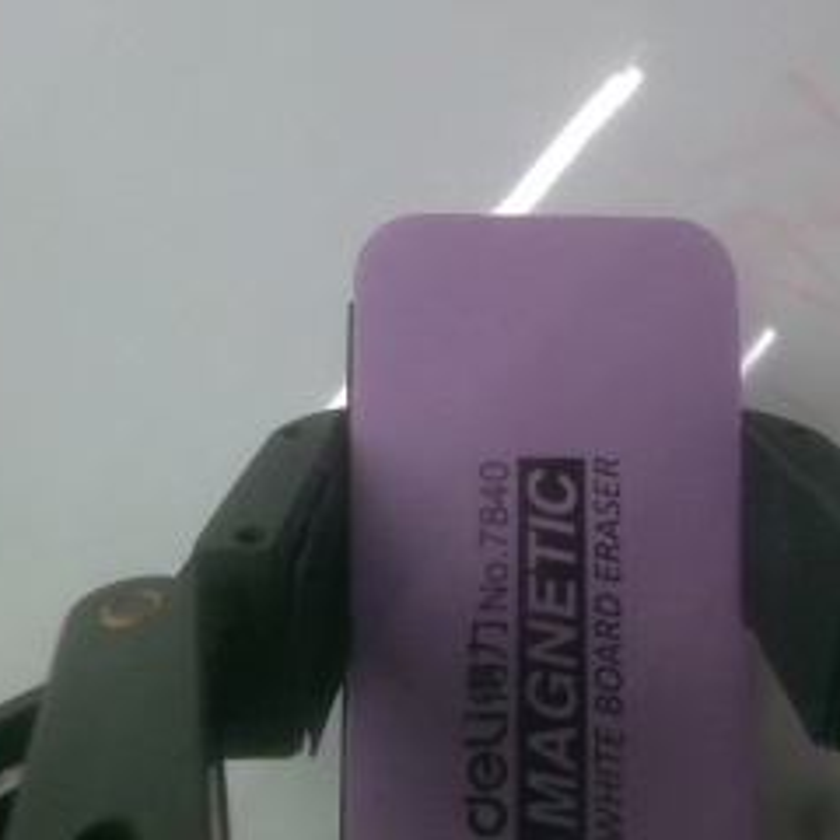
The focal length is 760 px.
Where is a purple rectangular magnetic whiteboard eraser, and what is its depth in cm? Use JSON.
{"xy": [551, 719], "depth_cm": 8.0}
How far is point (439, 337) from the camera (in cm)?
8.7
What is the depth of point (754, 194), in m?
0.127
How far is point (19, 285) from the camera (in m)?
0.132
